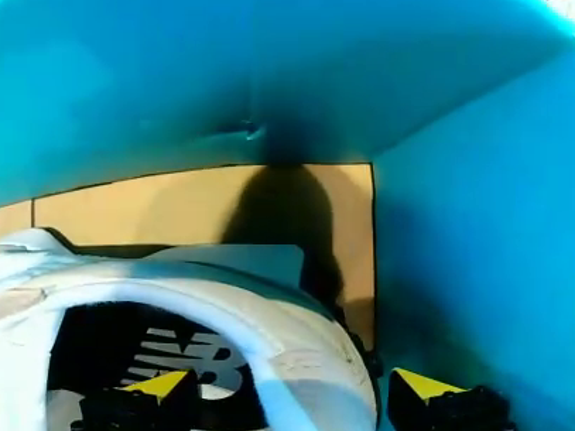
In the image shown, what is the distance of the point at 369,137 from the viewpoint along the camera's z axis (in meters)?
0.120

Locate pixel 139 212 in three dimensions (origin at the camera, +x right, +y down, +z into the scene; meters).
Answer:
(-0.081, -0.004, 0.148)

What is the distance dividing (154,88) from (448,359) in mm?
130

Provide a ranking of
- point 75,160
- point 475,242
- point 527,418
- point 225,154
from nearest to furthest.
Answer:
point 527,418 < point 475,242 < point 75,160 < point 225,154

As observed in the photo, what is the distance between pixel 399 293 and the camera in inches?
5.26

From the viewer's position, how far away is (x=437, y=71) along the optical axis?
6.5 cm

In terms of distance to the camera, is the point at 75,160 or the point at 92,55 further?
the point at 75,160

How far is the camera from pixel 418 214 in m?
0.116

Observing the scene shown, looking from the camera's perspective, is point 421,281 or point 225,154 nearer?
point 421,281

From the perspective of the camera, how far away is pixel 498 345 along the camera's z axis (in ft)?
0.215

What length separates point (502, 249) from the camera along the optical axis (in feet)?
0.223

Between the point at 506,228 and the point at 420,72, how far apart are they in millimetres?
48

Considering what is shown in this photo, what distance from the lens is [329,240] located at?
15.9 centimetres

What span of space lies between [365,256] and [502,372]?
4.09 inches

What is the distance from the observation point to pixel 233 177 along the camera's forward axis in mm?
156

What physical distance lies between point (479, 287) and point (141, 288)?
0.316 feet

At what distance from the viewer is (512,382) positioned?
0.056m

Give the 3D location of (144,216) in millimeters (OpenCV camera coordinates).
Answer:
(-77, -1, 149)

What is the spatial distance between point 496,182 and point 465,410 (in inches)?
2.57

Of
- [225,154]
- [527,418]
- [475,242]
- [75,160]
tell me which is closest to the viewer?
[527,418]

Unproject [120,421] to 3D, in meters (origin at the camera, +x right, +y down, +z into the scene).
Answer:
(-0.045, 0.051, 0.054)

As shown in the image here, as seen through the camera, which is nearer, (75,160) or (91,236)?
(75,160)

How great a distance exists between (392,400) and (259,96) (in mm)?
113
